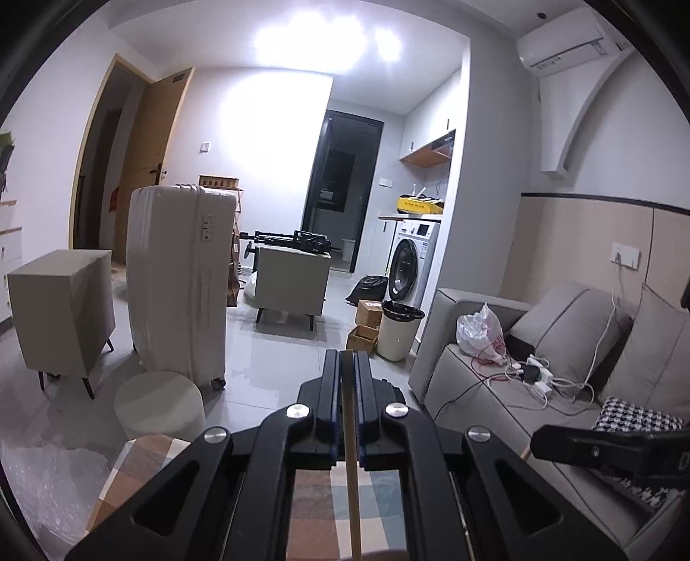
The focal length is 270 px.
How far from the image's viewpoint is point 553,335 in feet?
2.50

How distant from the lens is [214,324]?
2.635 ft

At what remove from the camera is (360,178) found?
3.28 meters

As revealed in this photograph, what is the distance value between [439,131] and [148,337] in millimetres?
2516

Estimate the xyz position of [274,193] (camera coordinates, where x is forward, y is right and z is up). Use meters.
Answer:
(2.432, -0.696, 0.991)

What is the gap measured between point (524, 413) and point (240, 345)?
130.2cm

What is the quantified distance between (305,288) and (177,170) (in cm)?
200.0

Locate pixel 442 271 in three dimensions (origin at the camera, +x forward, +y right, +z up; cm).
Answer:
(150.5, 58.0, 13.6)

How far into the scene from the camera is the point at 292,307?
1.61 meters

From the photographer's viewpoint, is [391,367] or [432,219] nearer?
[391,367]

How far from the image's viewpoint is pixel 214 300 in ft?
2.54

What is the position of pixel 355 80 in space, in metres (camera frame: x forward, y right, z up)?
(2.170, 0.122, 2.295)

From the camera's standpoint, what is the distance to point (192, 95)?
74.09 inches

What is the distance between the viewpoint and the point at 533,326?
0.87m

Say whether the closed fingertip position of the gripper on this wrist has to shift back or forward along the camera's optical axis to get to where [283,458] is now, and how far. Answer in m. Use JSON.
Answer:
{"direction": "back", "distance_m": 0.072}

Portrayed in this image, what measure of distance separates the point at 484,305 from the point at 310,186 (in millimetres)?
2291

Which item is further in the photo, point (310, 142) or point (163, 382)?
point (310, 142)

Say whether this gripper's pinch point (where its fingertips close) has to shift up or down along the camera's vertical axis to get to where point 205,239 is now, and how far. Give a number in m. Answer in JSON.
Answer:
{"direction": "up", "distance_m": 0.195}

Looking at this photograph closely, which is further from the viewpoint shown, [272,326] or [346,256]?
[346,256]

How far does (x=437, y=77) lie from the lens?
1.78 metres

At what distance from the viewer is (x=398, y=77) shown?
77.27 inches

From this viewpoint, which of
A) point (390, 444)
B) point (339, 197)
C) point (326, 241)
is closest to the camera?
point (390, 444)

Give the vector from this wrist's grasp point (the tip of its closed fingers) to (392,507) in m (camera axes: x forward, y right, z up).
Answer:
(0.168, 0.071, -0.284)

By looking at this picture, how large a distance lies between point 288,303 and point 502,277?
4.693 ft

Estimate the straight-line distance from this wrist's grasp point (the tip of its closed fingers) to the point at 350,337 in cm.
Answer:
140.2

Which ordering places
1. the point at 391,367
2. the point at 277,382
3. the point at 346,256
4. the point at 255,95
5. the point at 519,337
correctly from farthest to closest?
the point at 346,256 → the point at 255,95 → the point at 391,367 → the point at 277,382 → the point at 519,337

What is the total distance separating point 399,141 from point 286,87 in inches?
62.15
